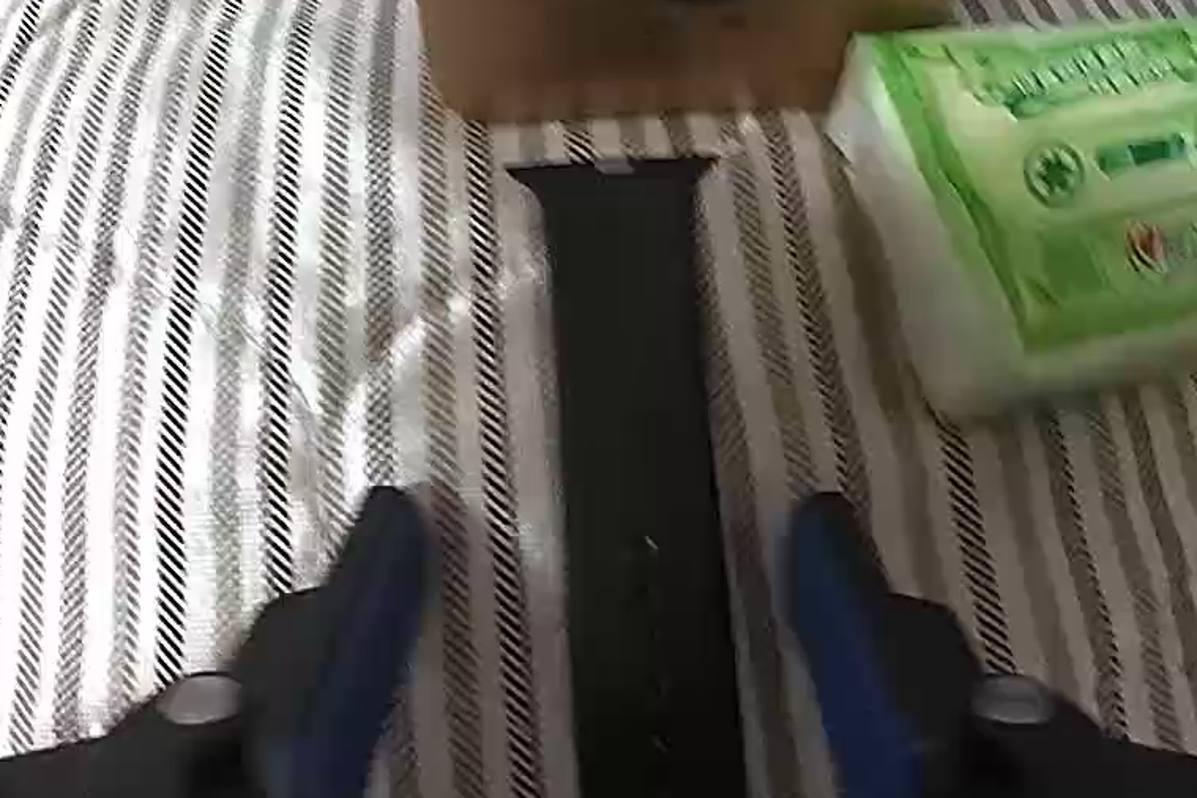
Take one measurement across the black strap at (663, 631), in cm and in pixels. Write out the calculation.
True size ≈ 2.1 cm
Edge pixels: (566, 639), (731, 627)
Size in the image = √((731 - 566)² + (639 - 627)²) = 165 px
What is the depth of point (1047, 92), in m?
0.130
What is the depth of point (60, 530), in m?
0.122
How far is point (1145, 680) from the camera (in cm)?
11.2
